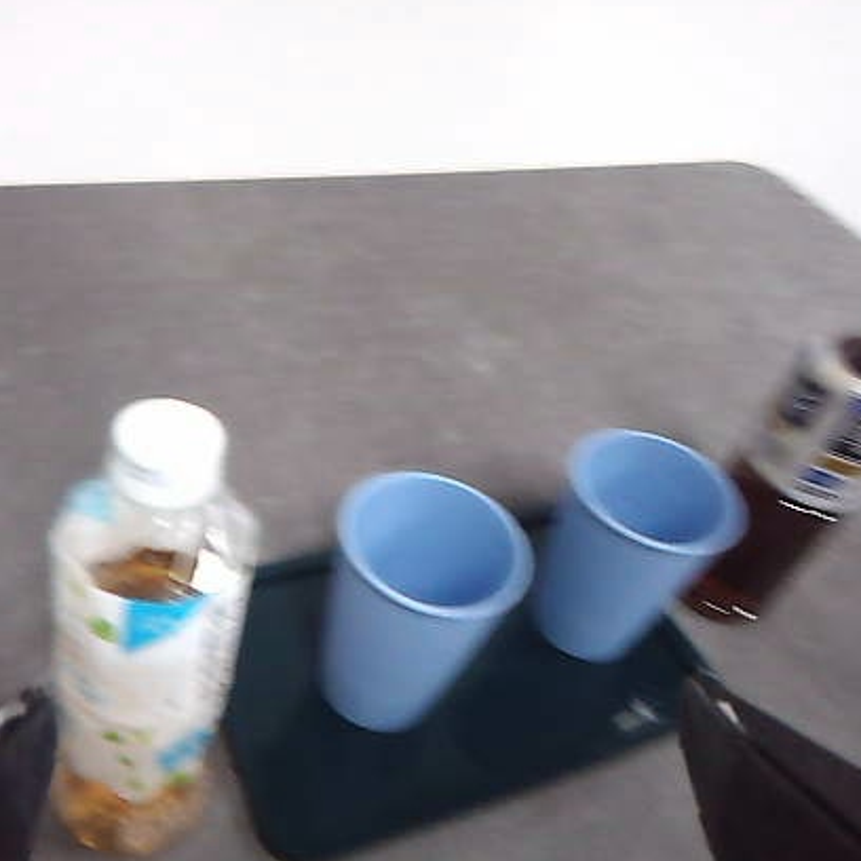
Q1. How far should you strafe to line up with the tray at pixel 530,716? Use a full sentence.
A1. I need to move sideways to line up with the tray at pixel 530,716, and the move is 7.9 centimetres to the right.

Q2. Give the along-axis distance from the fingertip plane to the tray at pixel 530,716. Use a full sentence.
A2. Projected onto the approach axis, the distance from the fingertips to the tray at pixel 530,716 comes to 30.1 centimetres.

